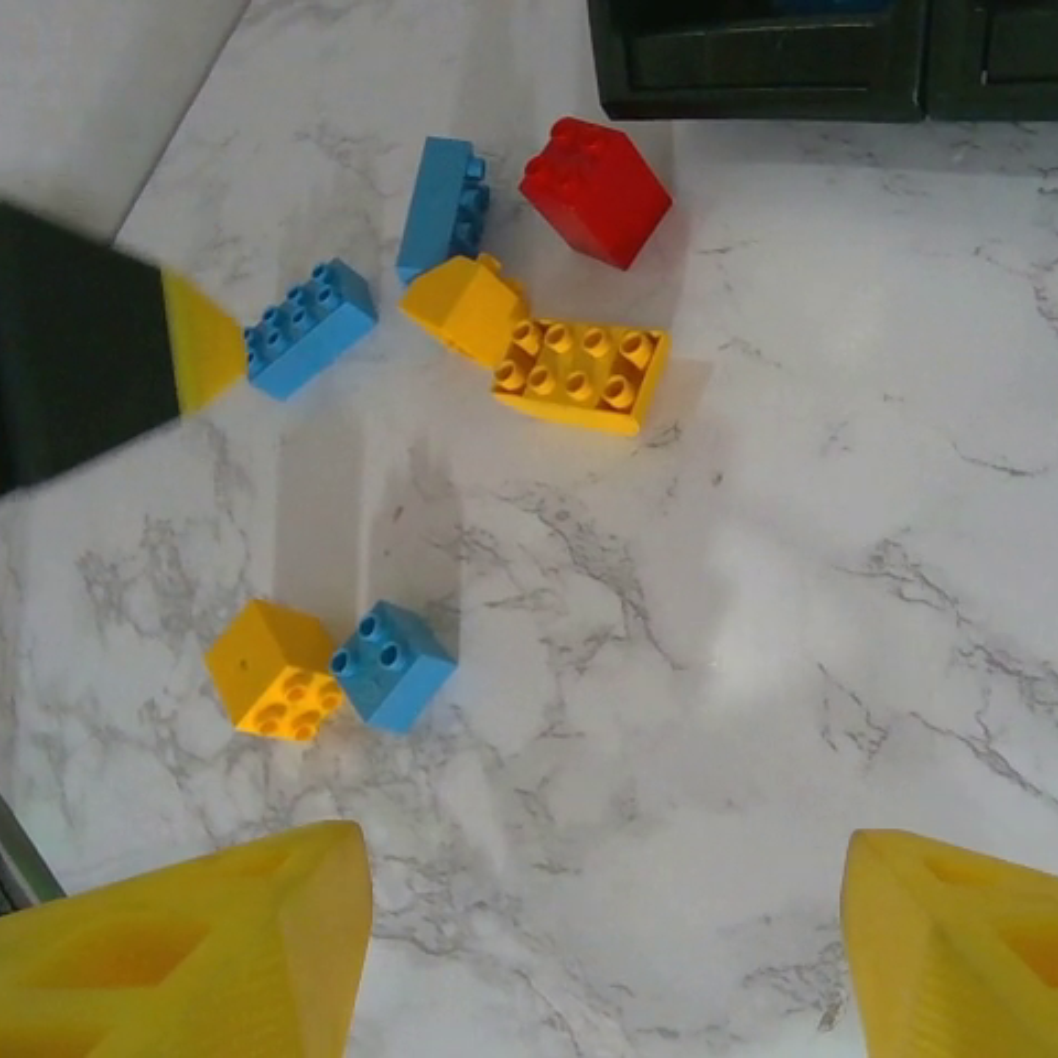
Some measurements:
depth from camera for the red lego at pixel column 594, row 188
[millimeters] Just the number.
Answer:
295
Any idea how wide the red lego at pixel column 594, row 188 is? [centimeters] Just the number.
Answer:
4.8
